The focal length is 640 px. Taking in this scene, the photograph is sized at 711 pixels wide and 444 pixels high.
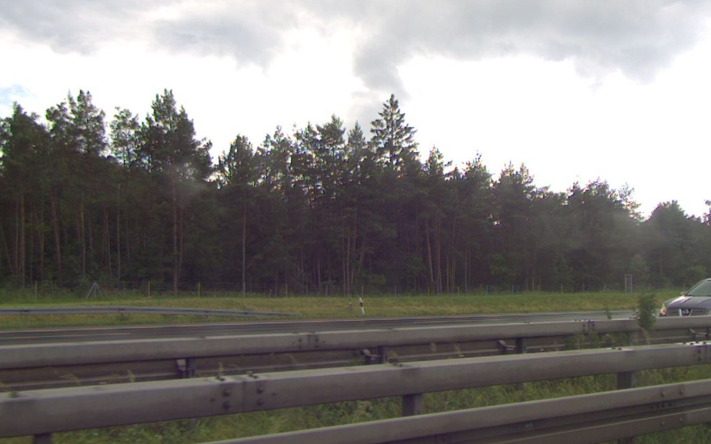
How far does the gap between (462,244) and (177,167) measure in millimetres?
28240

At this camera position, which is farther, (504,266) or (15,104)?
(504,266)

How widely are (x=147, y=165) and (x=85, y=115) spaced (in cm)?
574

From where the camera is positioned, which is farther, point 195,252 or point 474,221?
point 474,221

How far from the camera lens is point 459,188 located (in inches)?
2544

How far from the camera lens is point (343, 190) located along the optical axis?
176 feet

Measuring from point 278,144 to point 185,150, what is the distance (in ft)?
37.7

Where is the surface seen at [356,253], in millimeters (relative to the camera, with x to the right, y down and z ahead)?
(39, 3117, 64583)

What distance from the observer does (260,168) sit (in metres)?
57.0

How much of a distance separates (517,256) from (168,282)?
36035mm

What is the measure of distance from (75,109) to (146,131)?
19.2ft

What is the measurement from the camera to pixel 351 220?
57209 millimetres

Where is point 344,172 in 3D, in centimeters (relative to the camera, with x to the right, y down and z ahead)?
(-99, -402, 5452)

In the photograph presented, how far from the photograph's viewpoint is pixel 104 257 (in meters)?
48.2

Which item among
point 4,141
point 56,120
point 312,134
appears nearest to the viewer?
point 4,141

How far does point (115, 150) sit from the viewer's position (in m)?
48.5

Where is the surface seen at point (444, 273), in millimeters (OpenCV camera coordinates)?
(8749, 4871, 62872)

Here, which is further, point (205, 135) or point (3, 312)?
point (205, 135)

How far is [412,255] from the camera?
2418 inches

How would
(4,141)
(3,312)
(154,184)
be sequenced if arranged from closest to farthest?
(3,312) < (4,141) < (154,184)

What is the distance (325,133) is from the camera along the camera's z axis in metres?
56.3

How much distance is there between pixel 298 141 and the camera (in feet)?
188

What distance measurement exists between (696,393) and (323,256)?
172 feet
